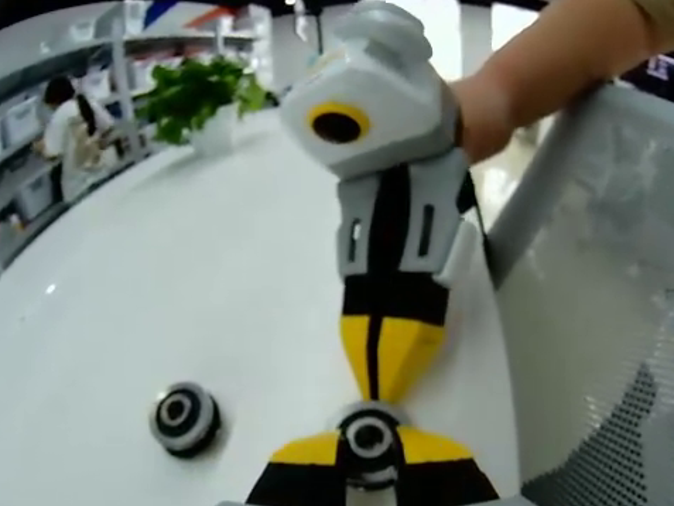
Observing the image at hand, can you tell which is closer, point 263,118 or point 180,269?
point 180,269

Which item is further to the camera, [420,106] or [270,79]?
[270,79]

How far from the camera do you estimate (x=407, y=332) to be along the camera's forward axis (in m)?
0.127

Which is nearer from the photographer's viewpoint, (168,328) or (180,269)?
(168,328)

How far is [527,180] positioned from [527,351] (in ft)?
0.487

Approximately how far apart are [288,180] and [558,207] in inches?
14.60

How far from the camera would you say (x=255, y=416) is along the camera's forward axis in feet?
0.476

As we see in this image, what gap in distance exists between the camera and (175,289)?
0.839 ft

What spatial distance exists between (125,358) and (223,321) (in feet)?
0.313

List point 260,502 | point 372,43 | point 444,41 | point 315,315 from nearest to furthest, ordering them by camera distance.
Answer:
1. point 260,502
2. point 372,43
3. point 315,315
4. point 444,41

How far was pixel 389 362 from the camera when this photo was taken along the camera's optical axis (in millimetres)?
130

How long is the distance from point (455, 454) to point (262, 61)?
4.772 metres

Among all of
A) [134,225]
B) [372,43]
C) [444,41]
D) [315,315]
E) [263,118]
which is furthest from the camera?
[444,41]

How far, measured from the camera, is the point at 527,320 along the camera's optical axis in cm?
19.2

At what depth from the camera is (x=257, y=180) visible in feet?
1.575

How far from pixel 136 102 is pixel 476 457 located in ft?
10.312

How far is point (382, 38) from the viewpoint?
10.8 centimetres

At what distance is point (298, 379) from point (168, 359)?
0.339 ft

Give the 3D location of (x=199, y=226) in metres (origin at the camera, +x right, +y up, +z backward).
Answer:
(-0.178, 0.038, -0.362)

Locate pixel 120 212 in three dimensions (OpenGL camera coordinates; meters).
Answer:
(-0.460, 0.102, -0.517)

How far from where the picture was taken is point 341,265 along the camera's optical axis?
0.171m

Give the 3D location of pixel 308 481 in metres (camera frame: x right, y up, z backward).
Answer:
(-0.009, -0.061, -0.064)

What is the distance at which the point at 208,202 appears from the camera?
1.420ft
